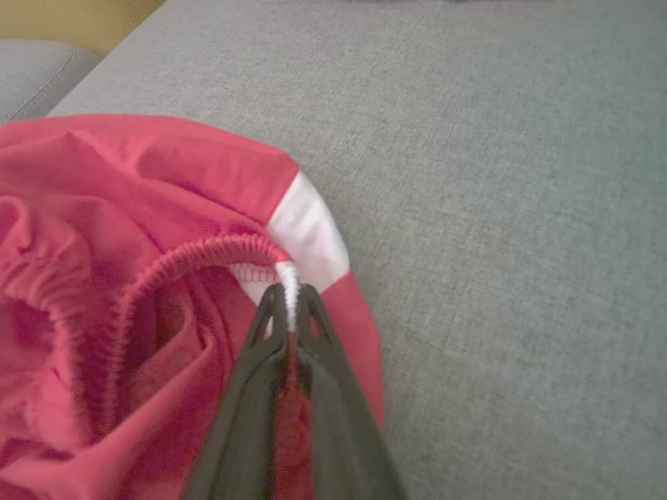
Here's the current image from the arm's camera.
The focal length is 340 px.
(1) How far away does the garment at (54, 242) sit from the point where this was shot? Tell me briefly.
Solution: It's 82 millimetres away.
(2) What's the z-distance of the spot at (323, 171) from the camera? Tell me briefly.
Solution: 161 millimetres, roughly.
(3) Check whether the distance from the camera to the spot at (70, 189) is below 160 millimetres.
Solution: Yes.
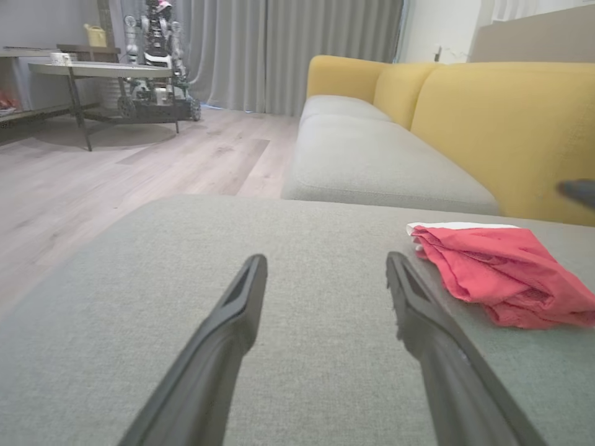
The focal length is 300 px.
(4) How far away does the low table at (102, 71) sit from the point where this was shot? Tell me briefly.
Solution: It's 1871 millimetres away.
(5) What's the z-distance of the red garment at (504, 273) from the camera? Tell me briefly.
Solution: 285 millimetres, roughly.
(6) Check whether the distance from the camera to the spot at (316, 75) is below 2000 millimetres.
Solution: No.
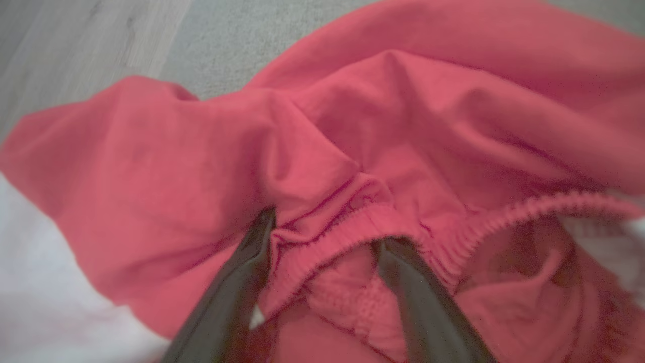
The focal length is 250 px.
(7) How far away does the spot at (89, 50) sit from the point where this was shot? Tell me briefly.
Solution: It's 650 millimetres away.
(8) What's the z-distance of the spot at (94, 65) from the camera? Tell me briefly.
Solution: 637 millimetres, roughly.
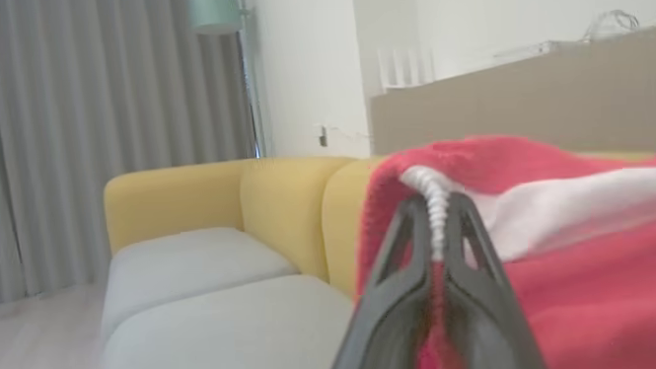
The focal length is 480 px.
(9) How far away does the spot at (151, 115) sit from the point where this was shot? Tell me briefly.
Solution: It's 3581 millimetres away.
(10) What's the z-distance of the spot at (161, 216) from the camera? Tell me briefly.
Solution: 2721 millimetres, roughly.
